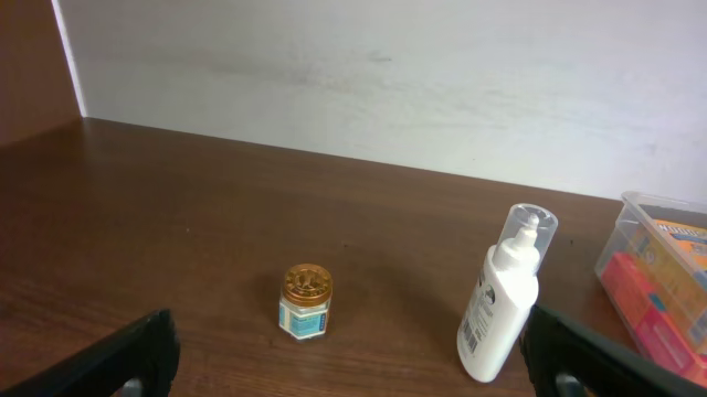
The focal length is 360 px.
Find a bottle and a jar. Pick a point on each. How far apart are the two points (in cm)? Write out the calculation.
Bottle: at (504, 297), depth ≈ 23.1 cm
Jar: at (307, 286), depth ≈ 27.6 cm
Gap in the image plane ≈ 13.3 cm
Depth gap = 27.6 − 23.1 = 4.5 cm
Straight-line distance = √(gap in the image plane² + depth gap²) = √(13.3² + 4.5²) = 14.0 cm
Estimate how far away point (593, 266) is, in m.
0.436
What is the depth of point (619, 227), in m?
0.388
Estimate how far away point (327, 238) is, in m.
0.422
